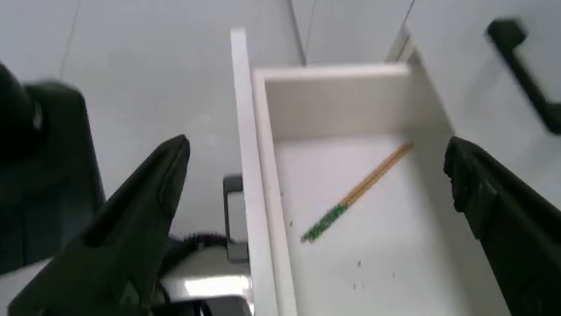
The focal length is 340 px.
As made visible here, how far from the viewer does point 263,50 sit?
106.3 cm

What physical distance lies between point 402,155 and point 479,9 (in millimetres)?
249

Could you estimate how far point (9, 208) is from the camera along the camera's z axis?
0.318 meters

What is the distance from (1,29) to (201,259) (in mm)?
1214

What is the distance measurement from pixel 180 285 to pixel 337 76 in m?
0.427

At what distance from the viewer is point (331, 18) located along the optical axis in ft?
2.289

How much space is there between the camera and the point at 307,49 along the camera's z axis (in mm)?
914

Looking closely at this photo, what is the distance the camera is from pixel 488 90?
27.6 cm

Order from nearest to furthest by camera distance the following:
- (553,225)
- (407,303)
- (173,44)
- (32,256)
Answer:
(553,225)
(32,256)
(407,303)
(173,44)

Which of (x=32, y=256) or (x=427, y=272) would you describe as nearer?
(x=32, y=256)

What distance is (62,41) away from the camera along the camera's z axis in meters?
1.155

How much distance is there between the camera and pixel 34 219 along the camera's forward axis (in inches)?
12.53

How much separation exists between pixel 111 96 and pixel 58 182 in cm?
78.4

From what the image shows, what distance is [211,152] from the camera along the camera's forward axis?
92.5cm

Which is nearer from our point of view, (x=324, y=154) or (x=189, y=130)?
(x=324, y=154)

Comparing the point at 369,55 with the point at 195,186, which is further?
the point at 195,186

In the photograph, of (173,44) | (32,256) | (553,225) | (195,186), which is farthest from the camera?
(173,44)

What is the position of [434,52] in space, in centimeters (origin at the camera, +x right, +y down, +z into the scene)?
(16.4, -11.3, 34.8)

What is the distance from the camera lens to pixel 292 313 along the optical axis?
0.267 metres

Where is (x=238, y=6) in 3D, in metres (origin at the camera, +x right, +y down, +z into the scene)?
(-0.147, -0.527, 1.163)

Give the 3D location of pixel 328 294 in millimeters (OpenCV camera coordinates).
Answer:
(58, 166, 405)

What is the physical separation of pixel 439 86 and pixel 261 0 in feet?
3.219

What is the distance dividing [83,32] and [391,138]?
114.4 centimetres
